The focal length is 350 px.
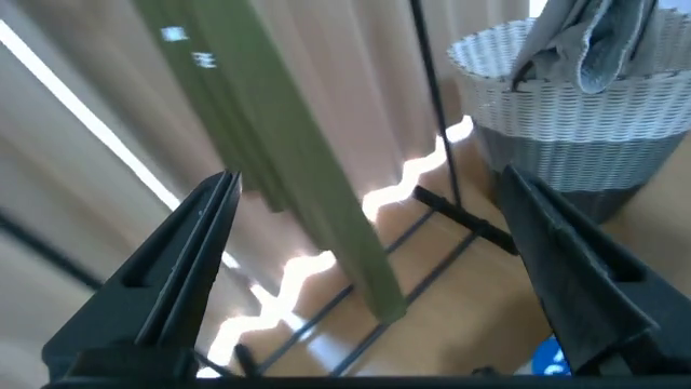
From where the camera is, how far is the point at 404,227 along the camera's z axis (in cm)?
108.9

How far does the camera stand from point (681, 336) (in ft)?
0.26

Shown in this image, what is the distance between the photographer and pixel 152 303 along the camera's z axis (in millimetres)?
93

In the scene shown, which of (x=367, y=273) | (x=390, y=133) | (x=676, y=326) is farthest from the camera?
(x=390, y=133)

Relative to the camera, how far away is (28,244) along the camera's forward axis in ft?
1.47

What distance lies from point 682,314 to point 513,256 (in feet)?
3.04

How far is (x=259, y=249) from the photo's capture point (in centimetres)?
99.0

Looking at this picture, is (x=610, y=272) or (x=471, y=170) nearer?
(x=610, y=272)

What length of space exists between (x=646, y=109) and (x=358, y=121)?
0.62 metres

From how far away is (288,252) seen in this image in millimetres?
1086

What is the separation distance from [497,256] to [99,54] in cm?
98.6

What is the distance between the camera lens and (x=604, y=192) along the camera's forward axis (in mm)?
807

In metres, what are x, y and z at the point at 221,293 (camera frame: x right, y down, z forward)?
(-0.326, 0.276, 0.970)

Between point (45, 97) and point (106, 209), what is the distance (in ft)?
0.81

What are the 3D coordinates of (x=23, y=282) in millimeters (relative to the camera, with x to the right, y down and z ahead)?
(-636, 180, 705)

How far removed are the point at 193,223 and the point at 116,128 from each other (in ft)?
2.13

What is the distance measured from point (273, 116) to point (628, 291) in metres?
0.31

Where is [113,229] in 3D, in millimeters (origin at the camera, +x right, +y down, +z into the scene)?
(-496, 80, 770)

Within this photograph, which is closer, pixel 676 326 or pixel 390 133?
pixel 676 326

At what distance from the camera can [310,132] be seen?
0.36 metres

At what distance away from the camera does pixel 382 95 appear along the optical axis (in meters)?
1.00

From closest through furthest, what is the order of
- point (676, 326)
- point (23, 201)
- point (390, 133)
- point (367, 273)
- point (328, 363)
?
point (676, 326) → point (367, 273) → point (23, 201) → point (328, 363) → point (390, 133)
